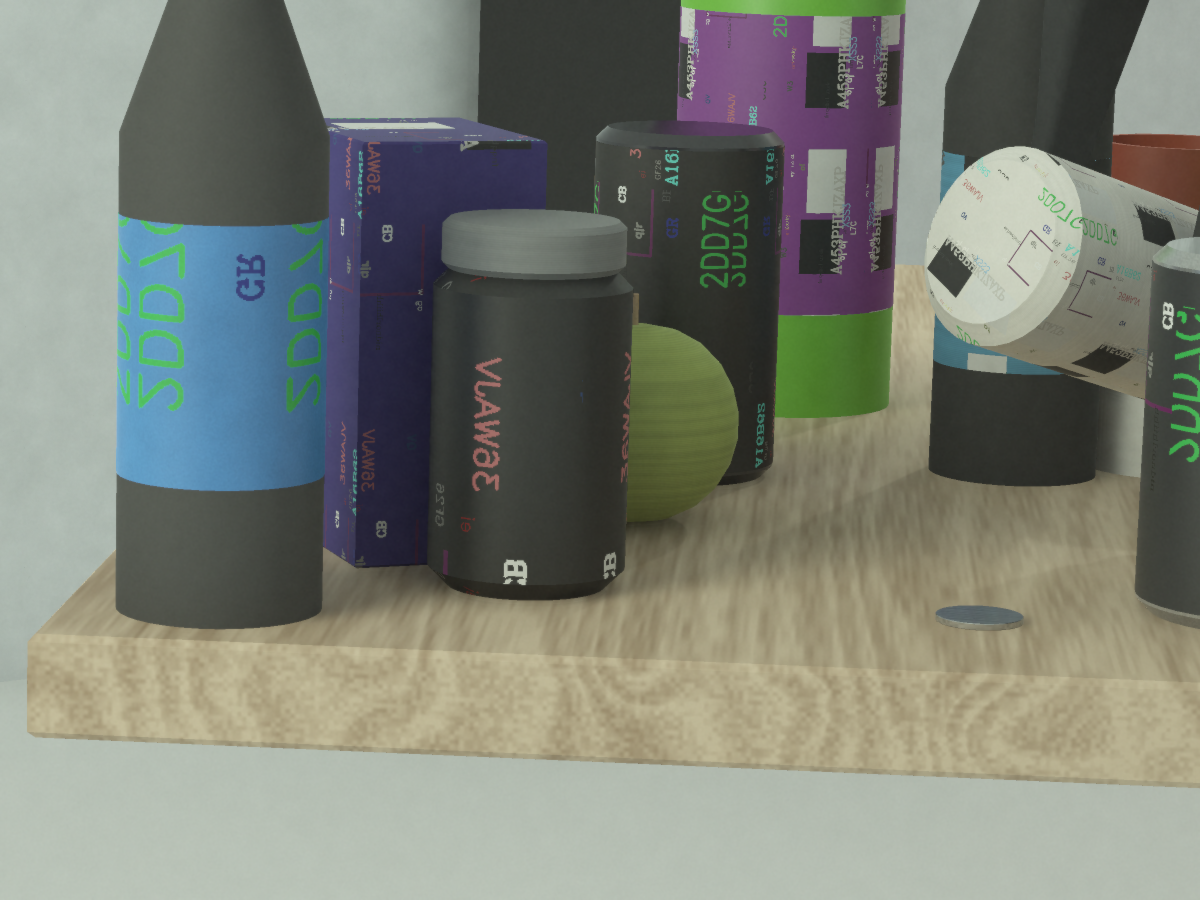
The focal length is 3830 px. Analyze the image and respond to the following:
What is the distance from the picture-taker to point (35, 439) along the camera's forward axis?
13.153 ft

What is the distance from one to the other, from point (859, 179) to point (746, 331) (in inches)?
6.71

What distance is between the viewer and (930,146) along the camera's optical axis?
182.77 inches

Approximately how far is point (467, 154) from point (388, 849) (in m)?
2.33

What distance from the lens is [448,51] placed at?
13.865 feet

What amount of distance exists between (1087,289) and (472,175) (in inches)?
7.67

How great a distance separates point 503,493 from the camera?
3.697 feet

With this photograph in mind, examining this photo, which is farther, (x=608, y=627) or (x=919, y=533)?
(x=919, y=533)

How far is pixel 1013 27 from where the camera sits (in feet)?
4.37

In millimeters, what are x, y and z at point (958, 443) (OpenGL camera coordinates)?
(127, 2, -1357)

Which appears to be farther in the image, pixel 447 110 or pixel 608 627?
pixel 447 110

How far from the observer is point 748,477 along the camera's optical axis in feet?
4.40

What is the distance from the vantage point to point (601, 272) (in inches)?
44.34

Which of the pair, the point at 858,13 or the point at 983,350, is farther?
the point at 858,13

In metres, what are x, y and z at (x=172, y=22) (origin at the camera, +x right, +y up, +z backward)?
(-0.120, 0.120, -1.076)

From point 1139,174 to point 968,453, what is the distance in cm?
17.6

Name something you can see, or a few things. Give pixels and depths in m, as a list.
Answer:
- coin (979, 618): 1.122 m

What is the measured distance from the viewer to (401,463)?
1.18 m
